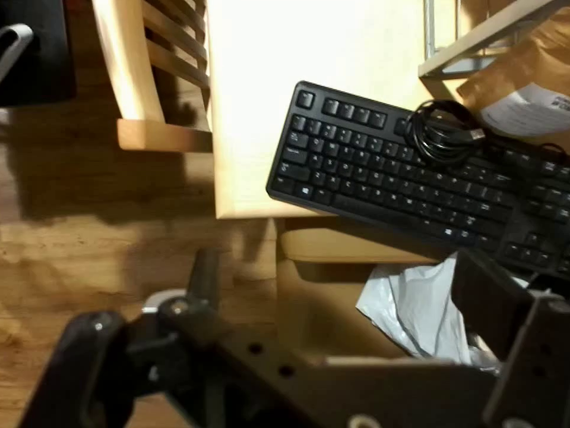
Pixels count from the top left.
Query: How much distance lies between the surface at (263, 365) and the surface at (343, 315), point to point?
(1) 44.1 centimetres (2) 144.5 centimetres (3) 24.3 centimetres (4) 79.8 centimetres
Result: 4
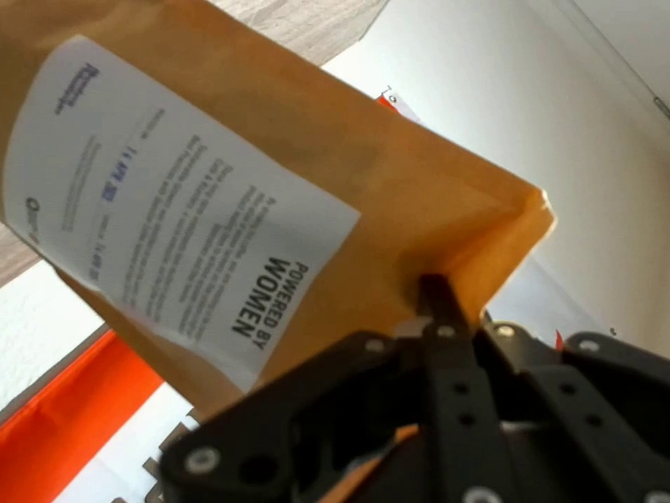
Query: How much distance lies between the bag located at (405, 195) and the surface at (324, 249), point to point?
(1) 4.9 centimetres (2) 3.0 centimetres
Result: 2
